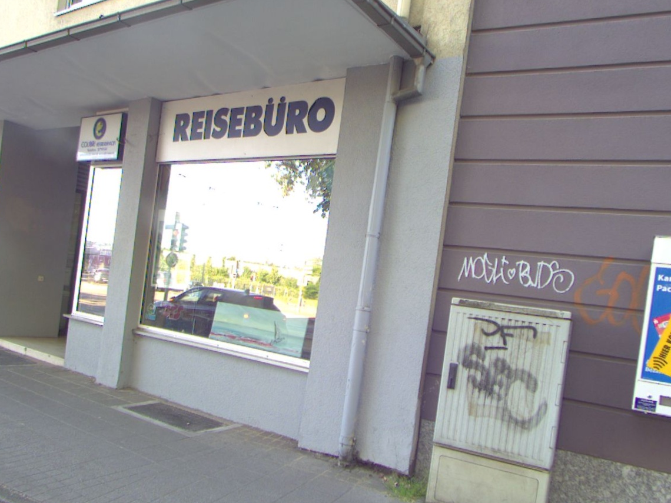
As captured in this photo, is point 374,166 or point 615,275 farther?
point 374,166

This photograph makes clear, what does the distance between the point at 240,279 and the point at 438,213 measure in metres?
6.57

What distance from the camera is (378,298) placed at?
4581 mm

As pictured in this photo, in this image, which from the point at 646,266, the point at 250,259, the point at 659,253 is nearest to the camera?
the point at 659,253

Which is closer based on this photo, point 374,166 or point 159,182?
point 374,166

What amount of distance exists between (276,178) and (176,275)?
1.84 meters

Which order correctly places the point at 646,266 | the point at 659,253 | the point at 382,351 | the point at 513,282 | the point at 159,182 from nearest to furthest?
1. the point at 659,253
2. the point at 646,266
3. the point at 513,282
4. the point at 382,351
5. the point at 159,182

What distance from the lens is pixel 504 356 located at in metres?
3.81

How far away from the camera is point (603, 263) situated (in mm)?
3956

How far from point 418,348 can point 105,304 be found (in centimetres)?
438

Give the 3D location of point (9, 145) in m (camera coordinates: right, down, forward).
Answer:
(-4.78, -1.49, 8.44)

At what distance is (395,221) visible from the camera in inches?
180

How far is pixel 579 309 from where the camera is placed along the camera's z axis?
13.0ft

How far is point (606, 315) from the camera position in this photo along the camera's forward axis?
12.8 ft

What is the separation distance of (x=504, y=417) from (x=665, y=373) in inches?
37.4

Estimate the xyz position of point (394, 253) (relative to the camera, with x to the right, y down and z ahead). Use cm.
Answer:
(46, 2, 454)

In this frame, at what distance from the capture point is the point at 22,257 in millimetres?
8656

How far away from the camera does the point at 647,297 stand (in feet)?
12.6

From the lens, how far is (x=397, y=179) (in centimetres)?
463

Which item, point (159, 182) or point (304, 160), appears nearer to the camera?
point (304, 160)

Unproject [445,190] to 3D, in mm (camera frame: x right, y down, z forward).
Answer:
(807, -423, 4383)

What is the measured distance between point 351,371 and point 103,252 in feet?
13.0

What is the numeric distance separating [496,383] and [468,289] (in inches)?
29.5
